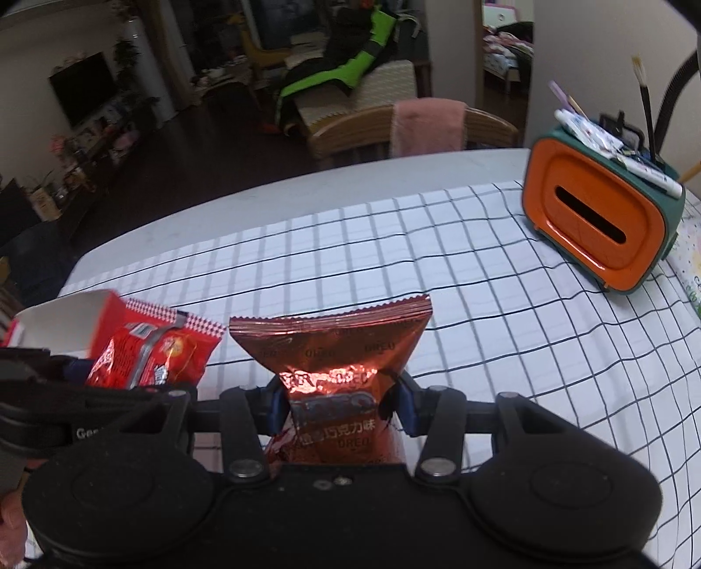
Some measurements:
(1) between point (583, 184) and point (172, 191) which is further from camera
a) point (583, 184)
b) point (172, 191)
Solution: b) point (172, 191)
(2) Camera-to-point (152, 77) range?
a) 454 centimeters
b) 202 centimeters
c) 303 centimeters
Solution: c) 303 centimeters
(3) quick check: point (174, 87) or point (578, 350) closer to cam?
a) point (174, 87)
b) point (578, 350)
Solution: b) point (578, 350)
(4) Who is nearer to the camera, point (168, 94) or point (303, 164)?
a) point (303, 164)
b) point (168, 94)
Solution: a) point (303, 164)
